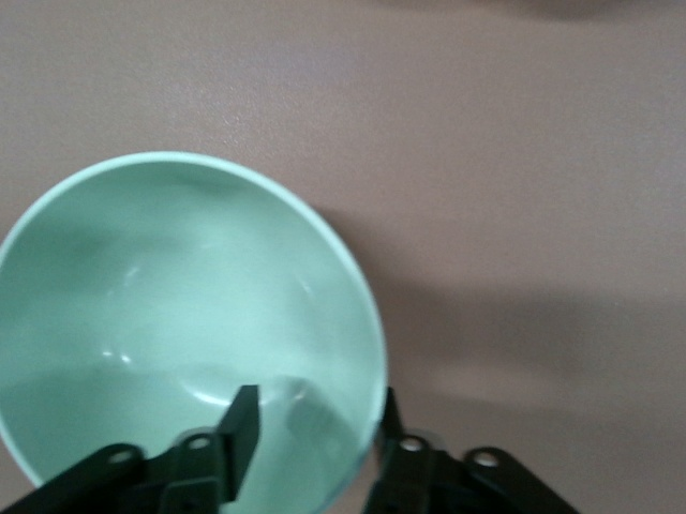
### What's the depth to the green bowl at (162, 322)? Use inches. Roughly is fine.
7 in

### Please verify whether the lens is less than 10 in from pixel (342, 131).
yes

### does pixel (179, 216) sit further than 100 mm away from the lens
yes

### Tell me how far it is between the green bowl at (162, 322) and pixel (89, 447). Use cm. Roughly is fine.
5 cm

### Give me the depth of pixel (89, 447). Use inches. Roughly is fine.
6 in

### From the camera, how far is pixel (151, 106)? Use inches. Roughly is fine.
7 in

